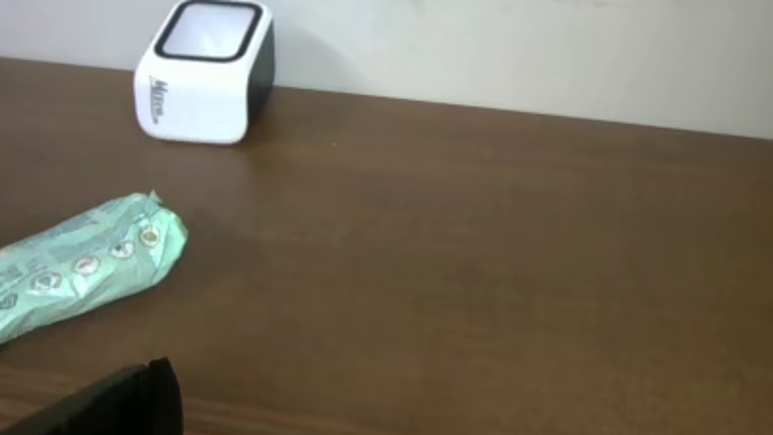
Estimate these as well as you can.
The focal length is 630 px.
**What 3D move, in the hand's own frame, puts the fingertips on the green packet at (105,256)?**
Left 197 mm, down 106 mm, forward 211 mm.

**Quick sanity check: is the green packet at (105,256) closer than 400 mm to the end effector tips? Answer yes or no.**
Yes.

